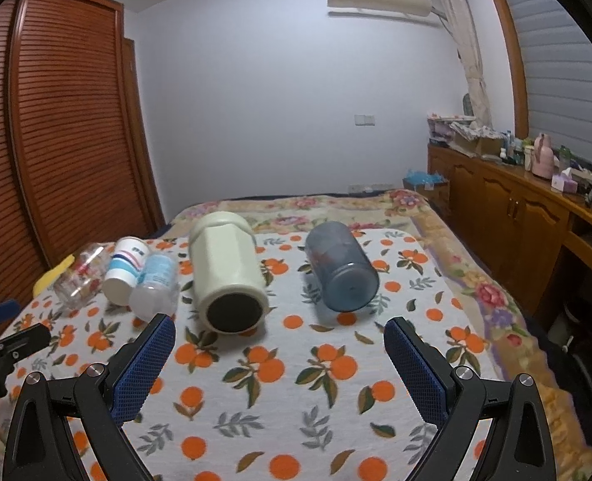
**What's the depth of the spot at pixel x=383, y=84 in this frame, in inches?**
Roughly 70.9in

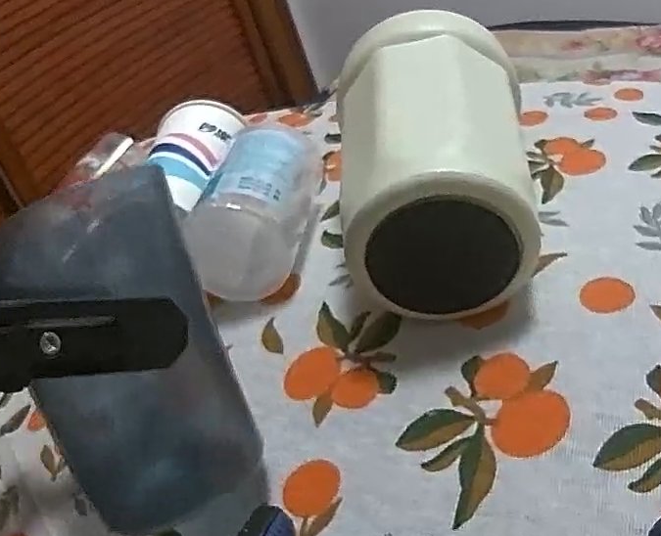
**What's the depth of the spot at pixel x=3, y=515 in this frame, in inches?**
Roughly 9.4in

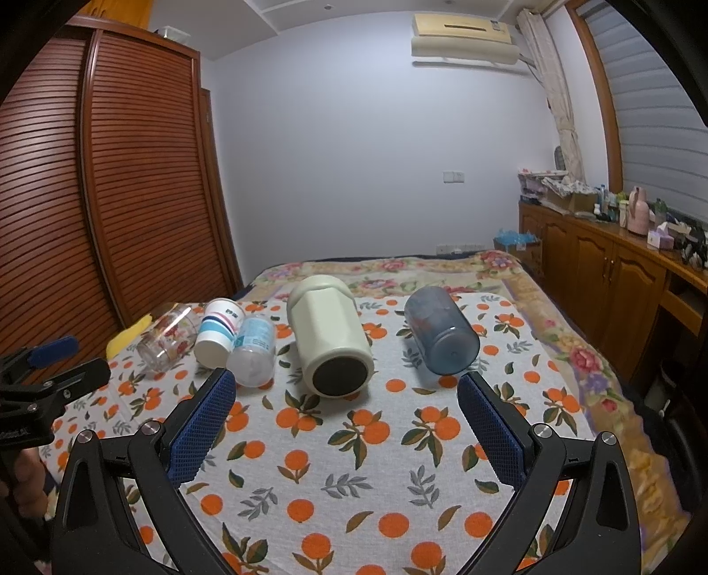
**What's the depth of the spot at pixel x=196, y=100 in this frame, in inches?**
Roughly 39.2in

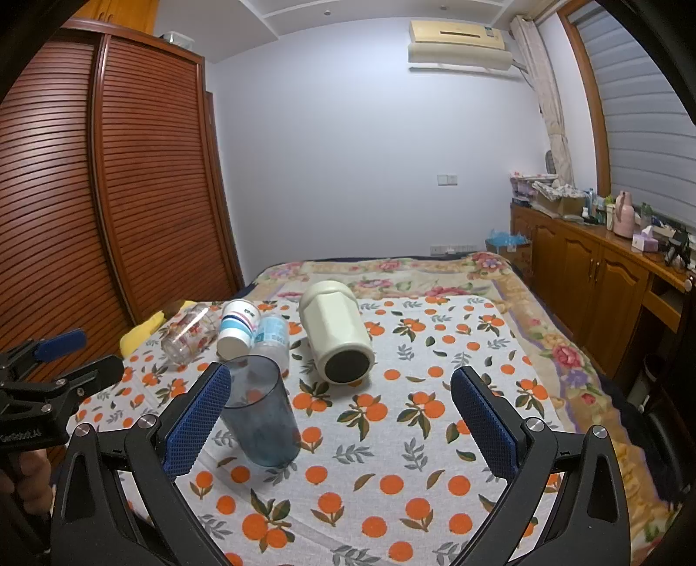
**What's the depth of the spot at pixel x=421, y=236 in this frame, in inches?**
Roughly 87.7in

